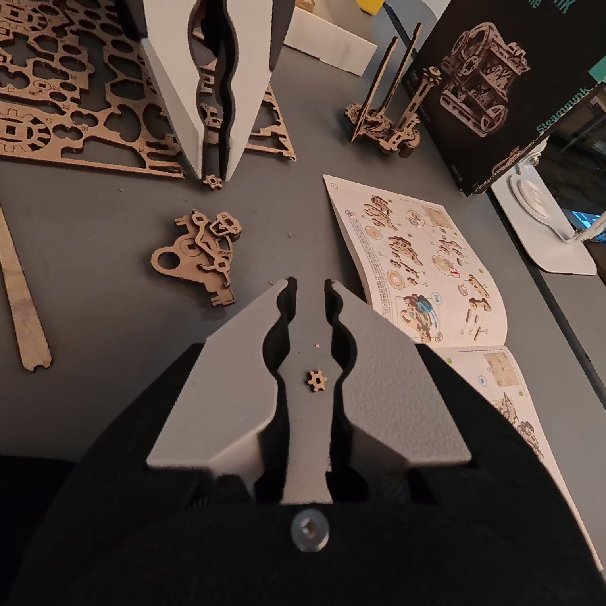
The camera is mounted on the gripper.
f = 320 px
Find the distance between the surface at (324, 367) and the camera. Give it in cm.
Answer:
18.2
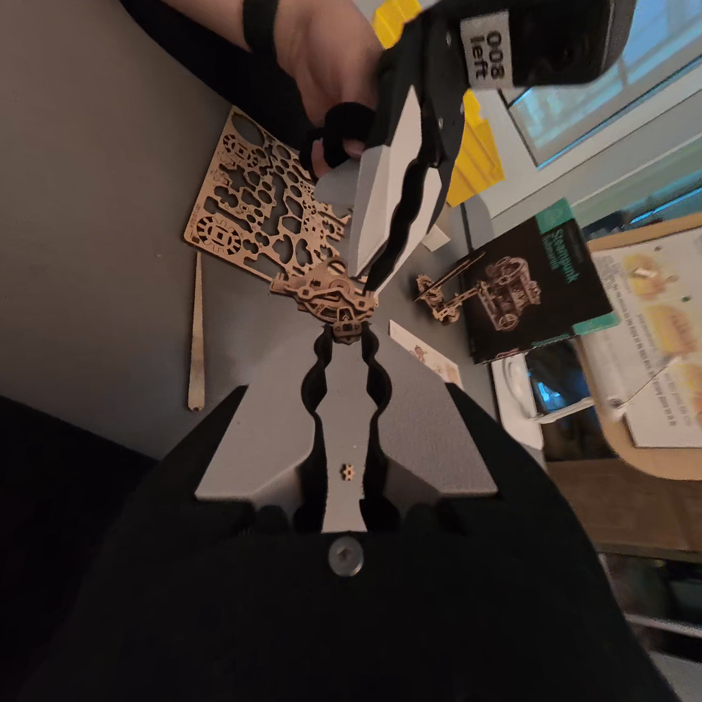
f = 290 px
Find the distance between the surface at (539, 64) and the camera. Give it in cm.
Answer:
16.2
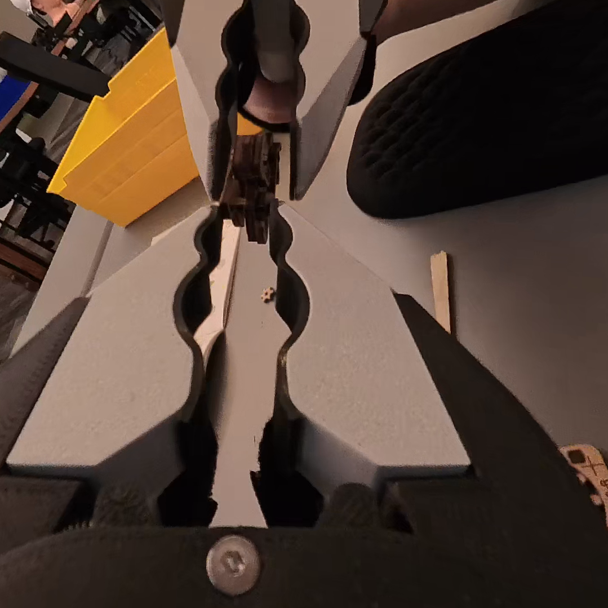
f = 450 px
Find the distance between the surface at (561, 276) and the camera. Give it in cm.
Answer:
21.5
